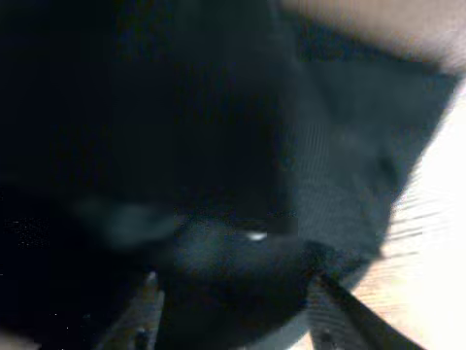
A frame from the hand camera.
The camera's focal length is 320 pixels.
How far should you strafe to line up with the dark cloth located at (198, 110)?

Should be 1.7 cm to the left.

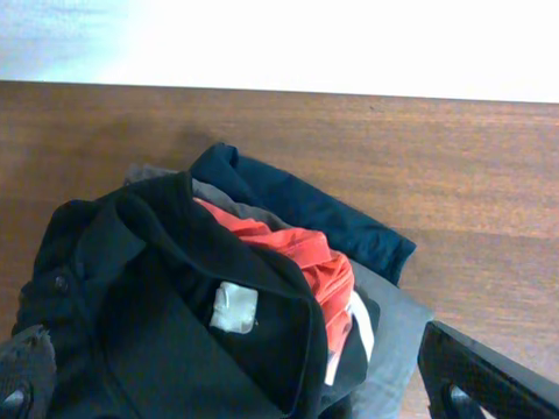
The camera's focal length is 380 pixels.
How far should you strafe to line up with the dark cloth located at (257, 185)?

Should be 1.9 cm to the right.

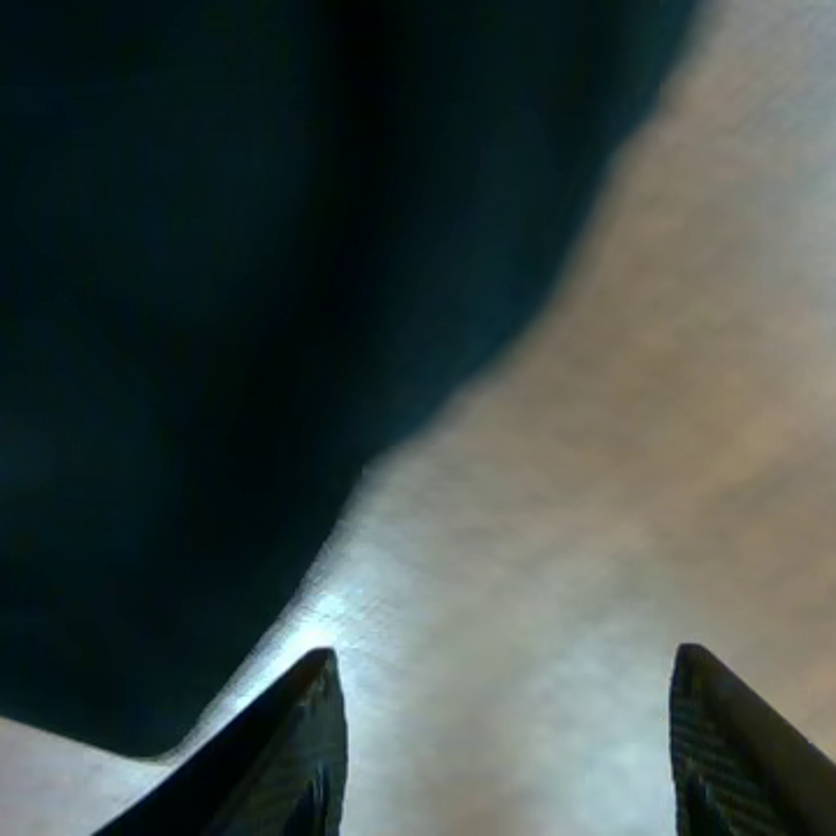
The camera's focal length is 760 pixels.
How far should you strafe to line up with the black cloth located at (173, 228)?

Should be 4.4 cm to the left.

